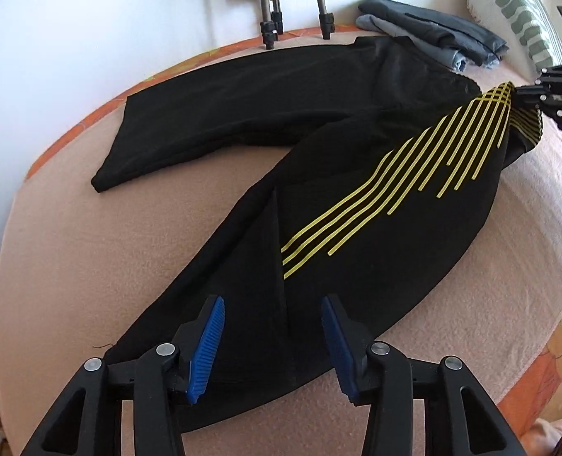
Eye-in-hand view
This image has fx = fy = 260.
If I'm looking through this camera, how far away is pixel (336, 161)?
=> 0.164 metres.
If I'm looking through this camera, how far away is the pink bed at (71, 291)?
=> 0.158 metres.
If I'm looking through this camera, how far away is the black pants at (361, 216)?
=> 0.144 metres.
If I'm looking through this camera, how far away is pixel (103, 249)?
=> 0.173 metres.
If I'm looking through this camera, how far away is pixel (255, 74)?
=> 0.257 metres.
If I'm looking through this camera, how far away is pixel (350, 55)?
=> 0.269 metres.
